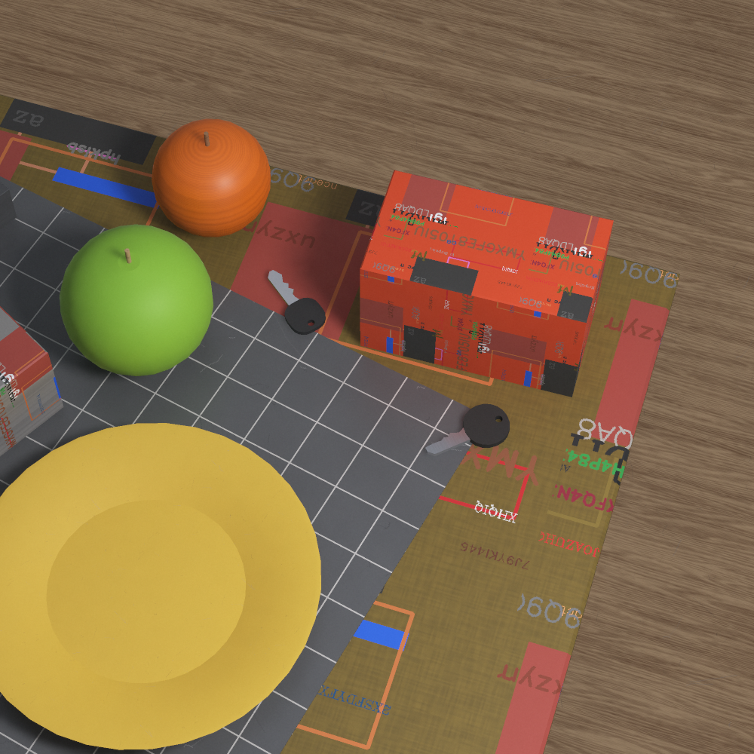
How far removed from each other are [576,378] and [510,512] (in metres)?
0.085

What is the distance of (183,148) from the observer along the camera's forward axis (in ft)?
3.342

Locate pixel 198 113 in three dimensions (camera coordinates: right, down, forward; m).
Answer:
(-0.213, -0.315, 2.215)

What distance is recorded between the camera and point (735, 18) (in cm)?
229.4

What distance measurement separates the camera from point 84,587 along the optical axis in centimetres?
94.5

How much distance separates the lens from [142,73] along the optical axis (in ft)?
7.367

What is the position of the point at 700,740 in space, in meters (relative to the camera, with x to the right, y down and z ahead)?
(0.318, 0.358, 1.823)

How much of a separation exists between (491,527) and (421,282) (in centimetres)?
13.4

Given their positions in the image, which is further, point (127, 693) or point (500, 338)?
point (500, 338)

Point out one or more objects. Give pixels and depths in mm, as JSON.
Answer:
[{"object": "box", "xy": [482, 282], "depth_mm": 953}]

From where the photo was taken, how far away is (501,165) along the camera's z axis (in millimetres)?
2178

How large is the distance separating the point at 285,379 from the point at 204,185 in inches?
4.52

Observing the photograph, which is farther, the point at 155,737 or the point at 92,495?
the point at 92,495

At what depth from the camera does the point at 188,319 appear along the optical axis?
969mm

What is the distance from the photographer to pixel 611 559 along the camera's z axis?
6.303ft

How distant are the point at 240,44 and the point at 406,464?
137.3cm

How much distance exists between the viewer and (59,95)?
2228 mm

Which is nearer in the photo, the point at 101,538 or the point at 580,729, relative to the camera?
the point at 101,538
